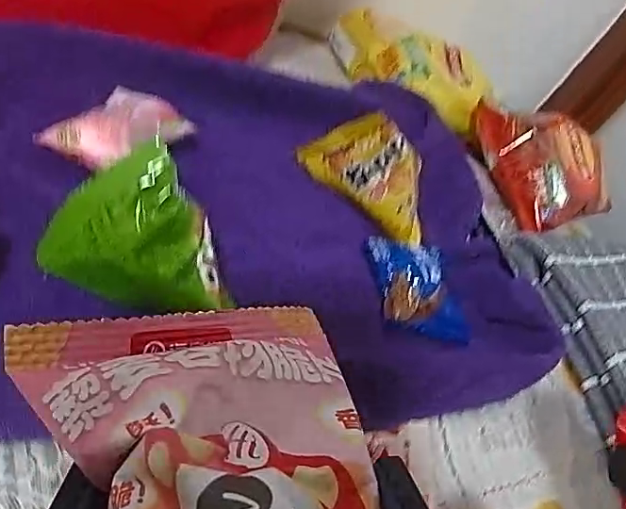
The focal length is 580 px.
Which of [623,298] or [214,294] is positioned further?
[623,298]

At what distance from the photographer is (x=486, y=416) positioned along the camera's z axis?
0.308m

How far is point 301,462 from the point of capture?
0.096 meters

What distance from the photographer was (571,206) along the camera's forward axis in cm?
49.6

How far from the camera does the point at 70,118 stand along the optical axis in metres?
0.281

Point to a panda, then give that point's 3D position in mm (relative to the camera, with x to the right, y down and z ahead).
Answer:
[221,478], at (-14, 35, 86)

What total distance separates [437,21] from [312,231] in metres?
0.367

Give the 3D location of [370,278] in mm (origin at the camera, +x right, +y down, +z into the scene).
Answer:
(32, 13, 322)

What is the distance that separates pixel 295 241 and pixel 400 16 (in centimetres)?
35.2

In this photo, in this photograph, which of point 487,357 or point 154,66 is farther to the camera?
point 154,66

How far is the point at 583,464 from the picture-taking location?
0.329m

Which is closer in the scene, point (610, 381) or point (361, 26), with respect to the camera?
point (610, 381)

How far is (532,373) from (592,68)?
0.533 meters

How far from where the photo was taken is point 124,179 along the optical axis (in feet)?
0.671

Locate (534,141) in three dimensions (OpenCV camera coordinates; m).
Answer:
(0.192, -0.100, 0.471)

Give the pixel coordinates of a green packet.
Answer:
(126, 233)

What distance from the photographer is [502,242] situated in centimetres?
43.9

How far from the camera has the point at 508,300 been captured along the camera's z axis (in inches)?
13.13

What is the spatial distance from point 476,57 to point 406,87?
10.20 inches
